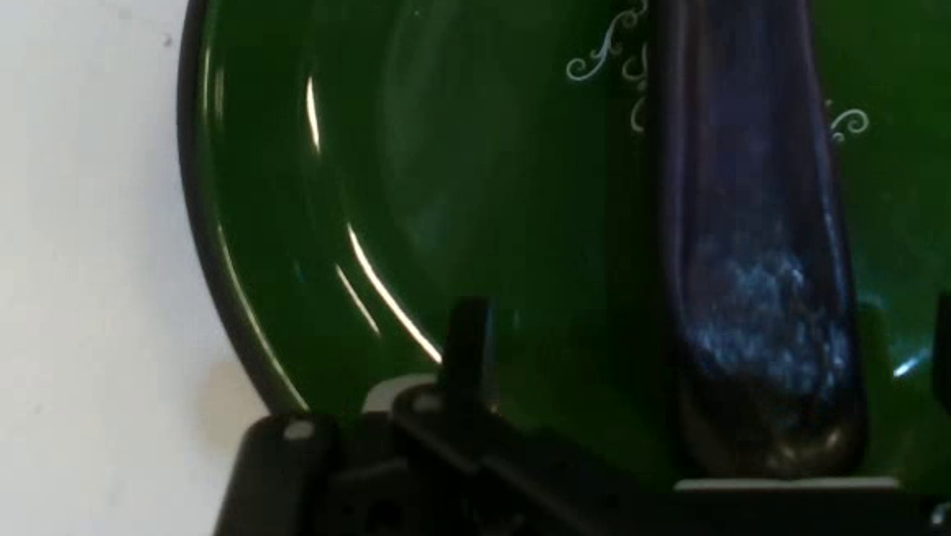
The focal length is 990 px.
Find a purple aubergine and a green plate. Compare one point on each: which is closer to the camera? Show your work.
Purple aubergine: pixel (753, 237), depth ≈ 19.7 cm
Green plate: pixel (414, 84), depth ≈ 23.7 cm
Comparison: 19.7 < 23.7
Closer: purple aubergine
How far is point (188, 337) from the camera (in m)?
0.23
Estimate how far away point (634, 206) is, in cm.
23.0
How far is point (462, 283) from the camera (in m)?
0.23
